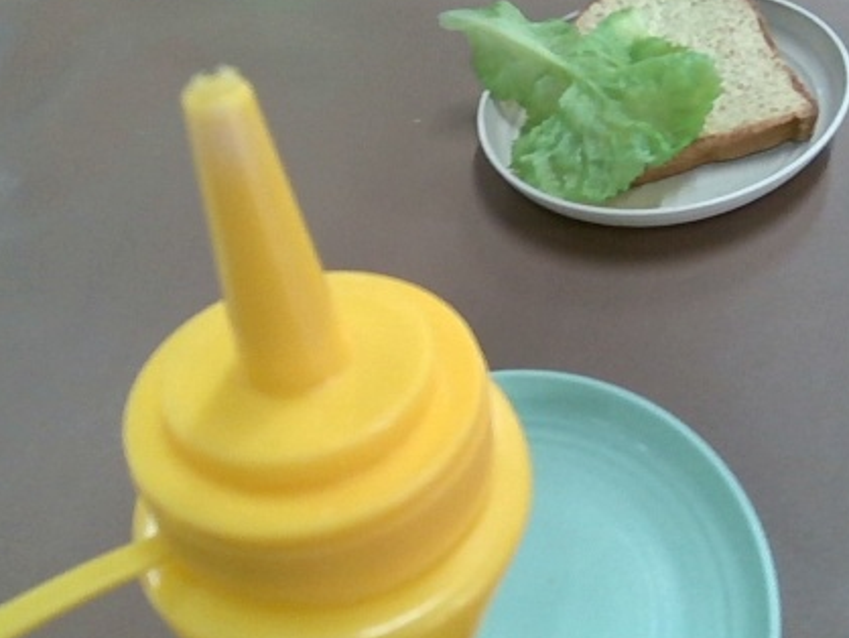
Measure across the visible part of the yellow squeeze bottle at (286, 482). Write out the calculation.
Real size ≈ 4.4 cm
Edge pixels: (146, 591), (474, 338)
Size in the image = √((474 - 146)² + (591 - 338)²) = 414 px
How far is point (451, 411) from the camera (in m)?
0.080
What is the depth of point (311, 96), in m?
0.552
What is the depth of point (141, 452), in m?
0.081
